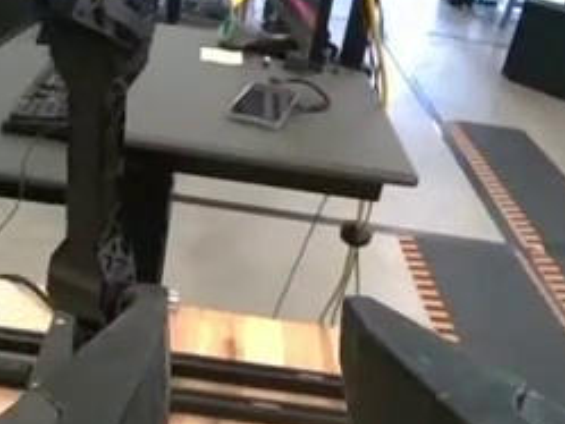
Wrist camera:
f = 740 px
measured depth of the spot at pixel (x=361, y=150) (metres) ... 1.11
closest to lens, the spot at pixel (x=373, y=5) or the spot at pixel (x=19, y=345) ... spot at pixel (x=19, y=345)
depth reading for the spot at pixel (x=523, y=257) (metres) ... 3.17
viewer distance to the spot at pixel (x=477, y=280) (metres) ... 2.93
the spot at pixel (x=216, y=202)–the spot at pixel (x=69, y=295) distance (metres) ... 2.39
the spot at pixel (x=69, y=295) distance from lens (metres) ... 0.68
viewer distance to the spot at pixel (x=216, y=202) (metres) ... 3.07
